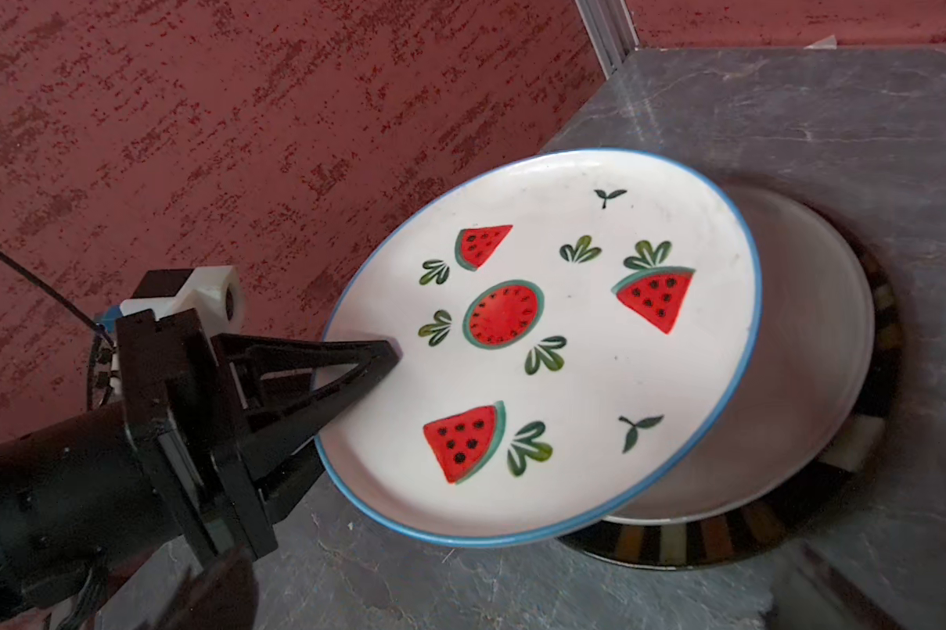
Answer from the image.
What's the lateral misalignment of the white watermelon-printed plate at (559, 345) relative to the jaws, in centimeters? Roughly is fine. 2 cm right
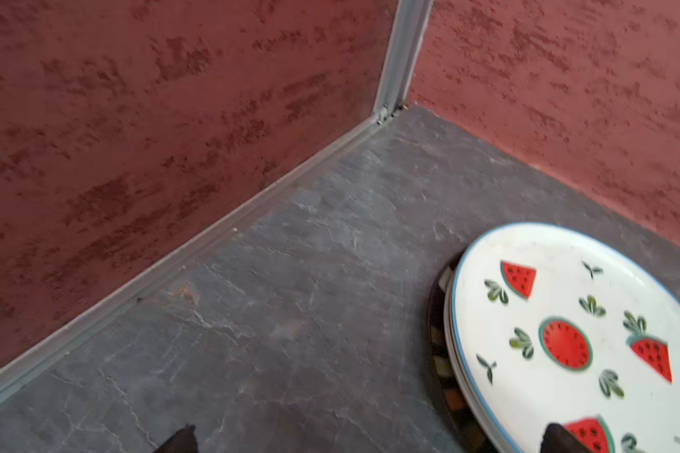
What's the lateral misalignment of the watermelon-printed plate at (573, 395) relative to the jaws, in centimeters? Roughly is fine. 14 cm right
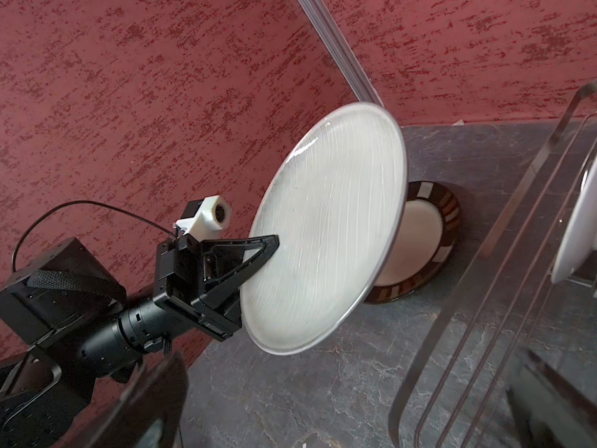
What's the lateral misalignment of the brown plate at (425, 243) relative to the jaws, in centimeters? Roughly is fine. 12 cm right
